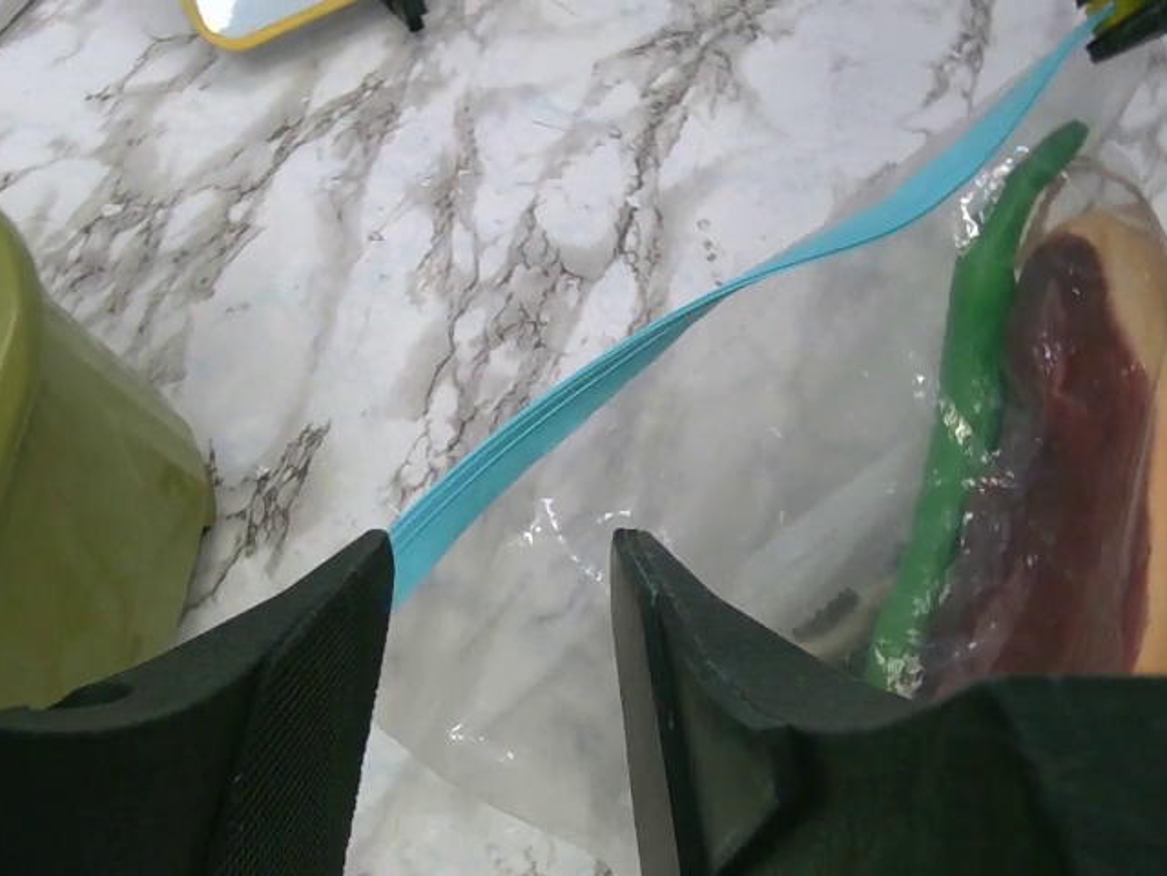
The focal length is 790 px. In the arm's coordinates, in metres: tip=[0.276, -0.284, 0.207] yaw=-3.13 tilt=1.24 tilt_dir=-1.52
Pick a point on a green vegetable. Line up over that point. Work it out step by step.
Green vegetable: pixel (965, 442)
Where the gripper would land: (559, 656)
Gap right in the picture ≈ 0.125 m
Gap up in the picture ≈ 0.046 m
Picture right, in the arm's axes = (cos(yaw), sin(yaw)) = (cos(-3.13), sin(-3.13)) = (-1.000, -0.012)
Picture up, in the arm's axes = (-sin(yaw), cos(yaw)) = (0.012, -1.000)
Move = gap right × picture right + gap up × picture up = 0.125 × (-1.000, -0.012) + 0.046 × (0.012, -1.000) = (-0.124, -0.048) m
Goal = tip + move = (0.276, -0.284) + (-0.124, -0.048) = (0.152, -0.332) m
Length of the move = √((-0.124)² + (-0.048)²) = 0.133 m
Lined up already (within 0.02 m)? 0.133 ≥ 0.02, so no
